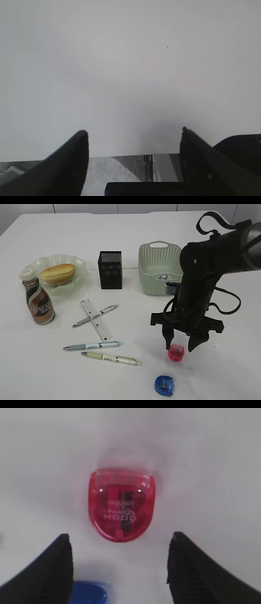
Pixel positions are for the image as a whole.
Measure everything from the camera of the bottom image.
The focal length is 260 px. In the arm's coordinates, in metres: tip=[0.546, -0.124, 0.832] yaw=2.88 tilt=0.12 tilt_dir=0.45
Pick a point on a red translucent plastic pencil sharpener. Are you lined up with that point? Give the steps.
Red translucent plastic pencil sharpener: at (121, 505)
Where the gripper would land: (121, 515)
Error right in the picture ≈ 0.000 m
Error up in the picture ≈ 0.006 m
Picture right, in the arm's axes = (cos(yaw), sin(yaw)) = (cos(2.88), sin(2.88)) = (-0.966, 0.259)
Picture up, in the arm's axes = (-sin(yaw), cos(yaw)) = (-0.259, -0.966)
Move = error right × picture right + error up × picture up = 0.000 × (-0.966, 0.259) + 0.006 × (-0.259, -0.966) = (-0.002, -0.006) m
Goal = tip + move = (0.546, -0.124) + (-0.002, -0.006) = (0.544, -0.130) m
Length of the move = √((-0.002)² + (-0.006)²) = 0.006 m
Lined up (within 0.02 m)? 0.006 < 0.02, so yes
